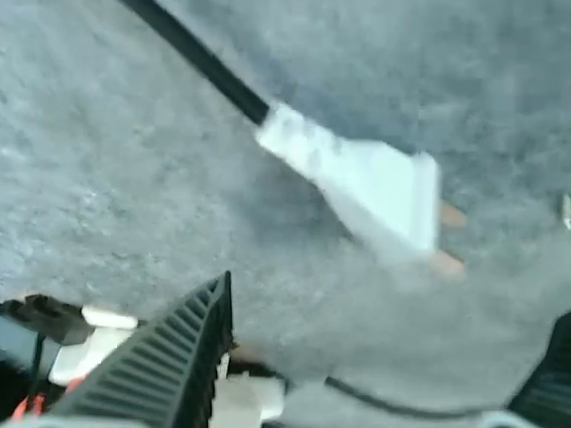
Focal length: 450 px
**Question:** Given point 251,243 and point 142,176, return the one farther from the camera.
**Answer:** point 251,243

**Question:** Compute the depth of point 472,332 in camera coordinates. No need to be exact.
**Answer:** 17 cm

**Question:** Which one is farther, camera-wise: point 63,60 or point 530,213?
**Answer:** point 530,213

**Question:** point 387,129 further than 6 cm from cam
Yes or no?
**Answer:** yes

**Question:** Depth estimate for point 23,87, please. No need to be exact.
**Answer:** 9 cm

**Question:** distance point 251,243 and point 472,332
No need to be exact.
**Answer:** 10 cm

